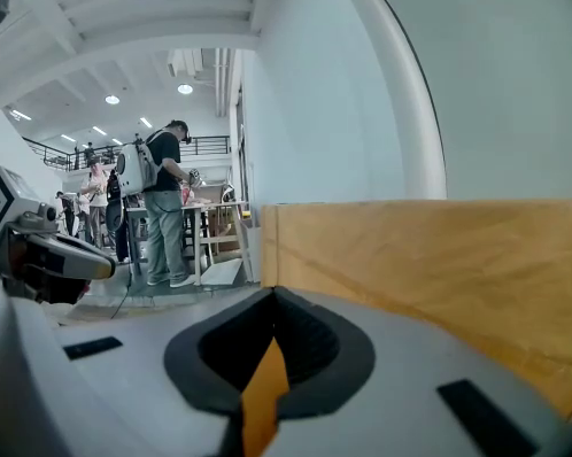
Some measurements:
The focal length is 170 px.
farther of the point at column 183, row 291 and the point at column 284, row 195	The point at column 183, row 291.
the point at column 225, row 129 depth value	5.59m.
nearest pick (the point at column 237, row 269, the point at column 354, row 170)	The point at column 354, row 170.
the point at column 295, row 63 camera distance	0.65m.
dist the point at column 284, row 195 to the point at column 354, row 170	0.65m.
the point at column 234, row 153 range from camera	5.28m.
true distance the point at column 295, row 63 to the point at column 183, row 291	1.85m.
